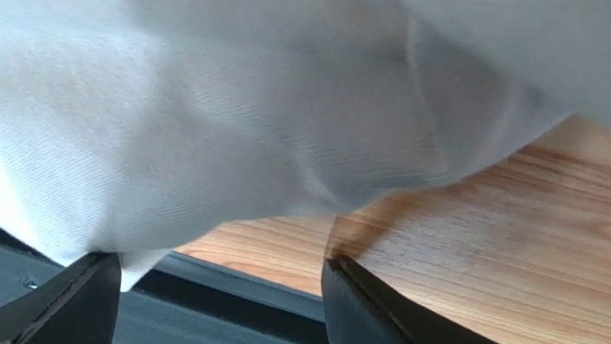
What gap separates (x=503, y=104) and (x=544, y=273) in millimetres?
54

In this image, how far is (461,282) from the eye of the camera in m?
0.146

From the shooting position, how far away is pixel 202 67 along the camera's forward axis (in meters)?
0.109

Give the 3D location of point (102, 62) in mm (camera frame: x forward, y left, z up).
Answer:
(111, 42, 22)

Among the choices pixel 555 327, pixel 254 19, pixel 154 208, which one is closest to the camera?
pixel 254 19

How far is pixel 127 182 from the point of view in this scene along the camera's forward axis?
0.123m

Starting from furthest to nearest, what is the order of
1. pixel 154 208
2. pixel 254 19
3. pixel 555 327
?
pixel 555 327
pixel 154 208
pixel 254 19

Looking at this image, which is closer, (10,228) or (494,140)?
(494,140)

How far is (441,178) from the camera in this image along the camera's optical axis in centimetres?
11.1

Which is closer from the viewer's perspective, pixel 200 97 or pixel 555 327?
pixel 200 97

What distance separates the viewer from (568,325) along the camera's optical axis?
147 millimetres

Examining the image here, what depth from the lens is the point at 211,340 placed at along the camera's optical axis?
19.4 centimetres

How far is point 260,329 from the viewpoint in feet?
0.600

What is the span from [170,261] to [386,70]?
102 millimetres

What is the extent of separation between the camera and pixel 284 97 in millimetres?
109

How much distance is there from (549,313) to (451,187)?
4.6 cm

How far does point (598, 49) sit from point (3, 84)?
112 mm

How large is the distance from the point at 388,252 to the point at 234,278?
0.052 metres

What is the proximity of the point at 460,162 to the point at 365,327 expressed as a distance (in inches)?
1.39

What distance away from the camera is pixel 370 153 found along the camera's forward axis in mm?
111

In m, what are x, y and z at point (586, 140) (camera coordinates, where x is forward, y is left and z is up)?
(0.112, -0.051, 0.006)

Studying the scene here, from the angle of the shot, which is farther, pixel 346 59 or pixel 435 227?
pixel 435 227

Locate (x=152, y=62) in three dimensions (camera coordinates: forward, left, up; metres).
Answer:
(0.109, 0.030, 0.022)
